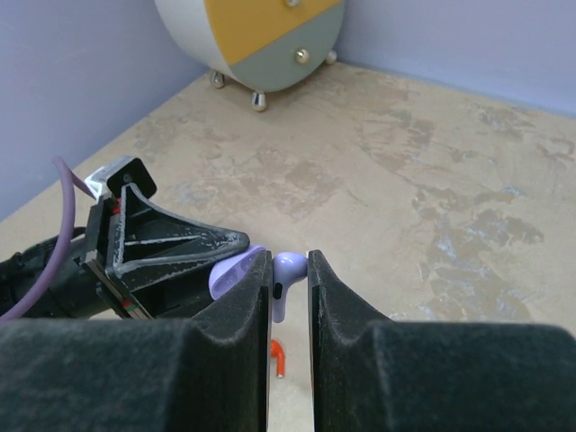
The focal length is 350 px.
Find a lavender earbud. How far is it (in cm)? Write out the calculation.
Position in the image: (230, 270)
Edges: (209, 288), (260, 245)
Apparent size = √((260 − 209)² + (288 − 245)²) = 67 px
True size ≈ 4.3 cm
Distance from the camera = focal length × true size ÷ apparent size = 350 × 4.3 ÷ 67 = 22.5 cm
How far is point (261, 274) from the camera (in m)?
0.11
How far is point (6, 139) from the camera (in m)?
0.52
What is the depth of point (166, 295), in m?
0.24
